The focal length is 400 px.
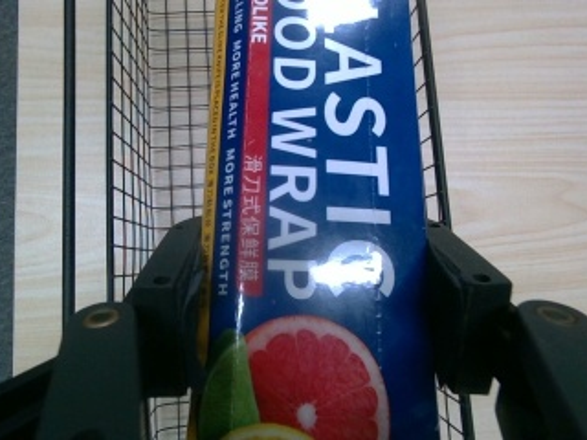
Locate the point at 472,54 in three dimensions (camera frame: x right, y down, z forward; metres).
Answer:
(0.122, -0.114, 0.280)

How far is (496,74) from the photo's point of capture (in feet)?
0.920

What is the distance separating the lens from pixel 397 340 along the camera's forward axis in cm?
8.0

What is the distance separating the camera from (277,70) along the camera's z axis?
0.091 m

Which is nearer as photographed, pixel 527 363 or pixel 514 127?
pixel 527 363

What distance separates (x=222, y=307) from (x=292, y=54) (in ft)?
0.194

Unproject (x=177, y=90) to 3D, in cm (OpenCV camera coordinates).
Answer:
(-7.6, -8.4, 25.3)

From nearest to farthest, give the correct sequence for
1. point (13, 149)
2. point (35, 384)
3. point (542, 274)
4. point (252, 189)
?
point (35, 384) < point (252, 189) < point (542, 274) < point (13, 149)

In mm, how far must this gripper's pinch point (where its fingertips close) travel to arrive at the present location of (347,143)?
36

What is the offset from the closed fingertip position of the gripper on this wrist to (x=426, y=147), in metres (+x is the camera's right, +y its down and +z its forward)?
(0.085, -0.055, 0.154)

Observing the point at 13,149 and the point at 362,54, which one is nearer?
the point at 362,54

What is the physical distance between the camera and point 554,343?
0.063 m

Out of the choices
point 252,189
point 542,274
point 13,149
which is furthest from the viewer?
point 13,149

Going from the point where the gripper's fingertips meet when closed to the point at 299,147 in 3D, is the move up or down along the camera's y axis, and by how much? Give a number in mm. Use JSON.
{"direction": "up", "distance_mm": 23}

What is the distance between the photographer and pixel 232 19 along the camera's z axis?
93 millimetres

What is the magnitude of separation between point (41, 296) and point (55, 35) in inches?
6.61

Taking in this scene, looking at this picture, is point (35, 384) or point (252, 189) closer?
point (35, 384)

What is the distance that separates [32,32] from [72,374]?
0.281m

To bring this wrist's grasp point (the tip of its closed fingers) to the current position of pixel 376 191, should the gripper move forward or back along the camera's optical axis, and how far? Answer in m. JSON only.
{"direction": "back", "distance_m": 0.026}

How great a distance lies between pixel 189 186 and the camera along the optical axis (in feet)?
0.810

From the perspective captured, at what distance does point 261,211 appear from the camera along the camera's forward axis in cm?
8.2

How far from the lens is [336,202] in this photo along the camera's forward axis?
0.280ft

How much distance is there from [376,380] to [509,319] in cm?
2.6

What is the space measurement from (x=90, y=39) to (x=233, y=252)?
0.244 meters

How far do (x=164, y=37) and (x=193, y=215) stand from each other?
0.120 meters

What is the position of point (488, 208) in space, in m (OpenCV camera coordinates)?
(0.127, -0.008, 0.269)

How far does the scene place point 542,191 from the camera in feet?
0.901
